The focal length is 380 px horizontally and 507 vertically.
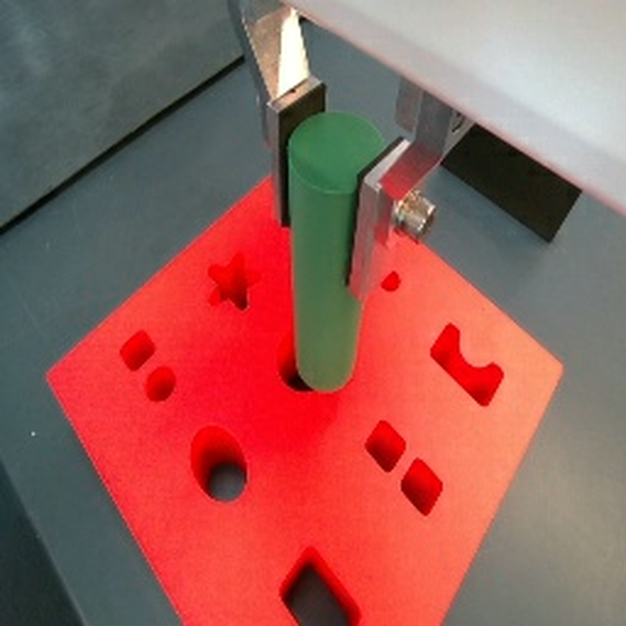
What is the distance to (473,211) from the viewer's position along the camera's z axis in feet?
1.20

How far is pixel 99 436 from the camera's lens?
215 millimetres

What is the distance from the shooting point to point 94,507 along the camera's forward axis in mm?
245

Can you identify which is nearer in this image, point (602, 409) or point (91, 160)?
point (602, 409)

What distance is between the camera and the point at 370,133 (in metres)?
0.13

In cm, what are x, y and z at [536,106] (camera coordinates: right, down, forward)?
(3.8, -2.6, 6.2)

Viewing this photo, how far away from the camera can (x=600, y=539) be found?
0.800ft

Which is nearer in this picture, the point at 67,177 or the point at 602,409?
the point at 602,409

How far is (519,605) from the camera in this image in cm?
22.8

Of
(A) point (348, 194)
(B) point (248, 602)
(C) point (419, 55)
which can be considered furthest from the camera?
(B) point (248, 602)

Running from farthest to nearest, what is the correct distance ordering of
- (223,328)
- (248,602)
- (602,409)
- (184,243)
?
(184,243)
(602,409)
(223,328)
(248,602)

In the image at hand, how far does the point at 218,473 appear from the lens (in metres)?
0.26

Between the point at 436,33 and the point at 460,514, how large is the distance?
0.19m

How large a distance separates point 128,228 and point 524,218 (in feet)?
1.20

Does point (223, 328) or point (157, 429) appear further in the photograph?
point (223, 328)

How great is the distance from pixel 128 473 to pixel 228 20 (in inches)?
15.62

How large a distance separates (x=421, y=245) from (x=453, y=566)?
0.16m

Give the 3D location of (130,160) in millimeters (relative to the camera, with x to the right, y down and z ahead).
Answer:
(-177, -118, 386)

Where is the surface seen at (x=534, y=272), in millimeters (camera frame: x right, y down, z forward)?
(201, -28, 334)

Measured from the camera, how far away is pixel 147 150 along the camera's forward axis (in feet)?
1.28

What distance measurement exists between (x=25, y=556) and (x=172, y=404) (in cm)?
10.7

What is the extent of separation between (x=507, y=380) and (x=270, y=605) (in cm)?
16.8

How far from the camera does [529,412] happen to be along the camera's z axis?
0.23m
